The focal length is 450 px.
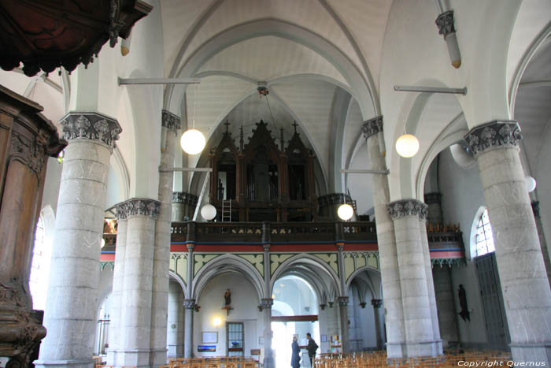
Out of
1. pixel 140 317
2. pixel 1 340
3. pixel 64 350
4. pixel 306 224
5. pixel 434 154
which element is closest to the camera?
pixel 1 340

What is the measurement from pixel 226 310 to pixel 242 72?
36.5 feet

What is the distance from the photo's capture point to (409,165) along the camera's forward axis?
1308cm

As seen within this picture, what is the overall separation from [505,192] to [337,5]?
8165 millimetres

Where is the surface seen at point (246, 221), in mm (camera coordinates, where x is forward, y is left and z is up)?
(19125, 1218, -1602)

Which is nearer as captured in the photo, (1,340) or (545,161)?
(1,340)

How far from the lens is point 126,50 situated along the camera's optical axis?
8.40 metres

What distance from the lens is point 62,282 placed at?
21.8 ft

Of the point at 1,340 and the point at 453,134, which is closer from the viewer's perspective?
the point at 1,340

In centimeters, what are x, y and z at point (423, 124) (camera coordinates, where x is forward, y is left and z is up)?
(1440, -474, 191)

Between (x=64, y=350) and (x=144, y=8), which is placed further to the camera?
(x=64, y=350)

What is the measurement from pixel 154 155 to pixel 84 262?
539 cm

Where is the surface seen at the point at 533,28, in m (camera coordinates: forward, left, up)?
(9.70, -5.54, 3.33)

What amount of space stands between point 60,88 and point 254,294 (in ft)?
41.9

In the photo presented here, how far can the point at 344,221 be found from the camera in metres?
19.0

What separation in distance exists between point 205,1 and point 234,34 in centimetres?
173

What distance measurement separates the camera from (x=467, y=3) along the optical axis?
30.8 feet

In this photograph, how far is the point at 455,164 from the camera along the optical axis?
21203mm

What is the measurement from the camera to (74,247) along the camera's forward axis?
6.85m

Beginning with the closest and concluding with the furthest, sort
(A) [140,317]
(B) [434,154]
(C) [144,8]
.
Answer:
(C) [144,8]
(A) [140,317]
(B) [434,154]

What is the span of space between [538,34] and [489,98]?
228cm

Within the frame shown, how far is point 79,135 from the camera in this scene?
7.35 metres

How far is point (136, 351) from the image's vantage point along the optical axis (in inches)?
398
